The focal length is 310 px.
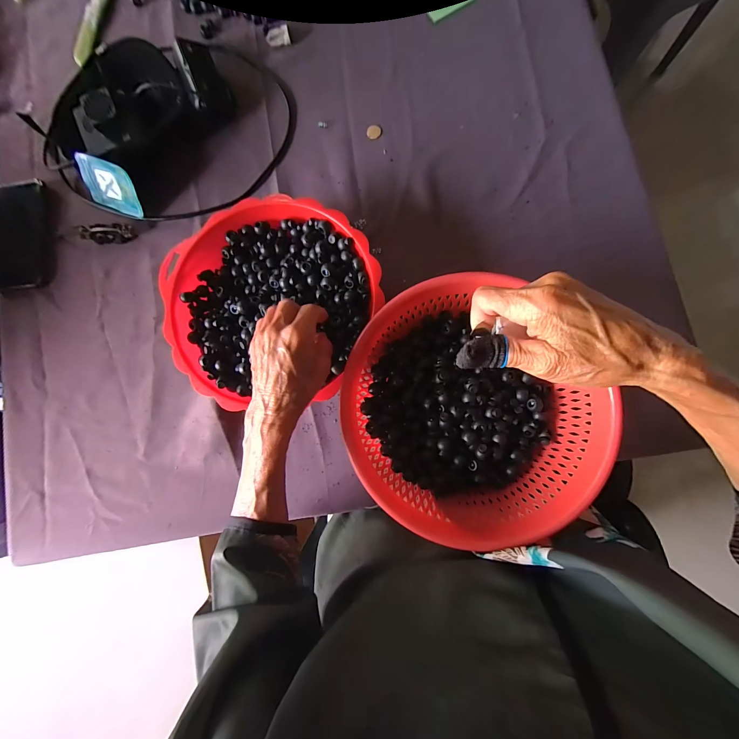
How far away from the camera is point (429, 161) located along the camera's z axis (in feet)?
1.409

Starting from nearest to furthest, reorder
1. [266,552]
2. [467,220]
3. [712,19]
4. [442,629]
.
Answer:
1. [442,629]
2. [266,552]
3. [467,220]
4. [712,19]

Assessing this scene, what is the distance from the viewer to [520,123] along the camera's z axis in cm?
42.8

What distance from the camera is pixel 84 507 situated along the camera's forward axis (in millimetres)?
418

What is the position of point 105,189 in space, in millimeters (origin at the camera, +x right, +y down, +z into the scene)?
(-372, -254, 443)

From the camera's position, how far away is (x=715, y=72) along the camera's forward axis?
55.26 inches

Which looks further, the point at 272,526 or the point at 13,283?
the point at 13,283

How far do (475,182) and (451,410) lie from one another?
314 millimetres

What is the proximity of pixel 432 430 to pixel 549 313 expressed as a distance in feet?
0.616

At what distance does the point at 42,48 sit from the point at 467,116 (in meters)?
0.687

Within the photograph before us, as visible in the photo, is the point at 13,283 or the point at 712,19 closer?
the point at 13,283

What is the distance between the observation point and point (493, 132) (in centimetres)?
42.8

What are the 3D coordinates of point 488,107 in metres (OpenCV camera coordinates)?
(0.164, -0.360, 0.432)

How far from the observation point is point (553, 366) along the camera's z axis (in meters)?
0.192

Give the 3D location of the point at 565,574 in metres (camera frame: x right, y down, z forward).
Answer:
(0.166, 0.174, 0.267)

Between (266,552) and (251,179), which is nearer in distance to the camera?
(266,552)

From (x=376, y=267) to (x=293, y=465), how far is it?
0.267 metres

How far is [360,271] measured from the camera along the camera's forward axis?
358 mm

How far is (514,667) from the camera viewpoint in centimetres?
18.0

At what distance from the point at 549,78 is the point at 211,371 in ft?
1.922

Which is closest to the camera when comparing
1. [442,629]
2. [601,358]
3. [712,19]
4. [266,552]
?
[601,358]

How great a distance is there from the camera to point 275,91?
0.459m

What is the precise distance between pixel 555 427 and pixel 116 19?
2.842 feet
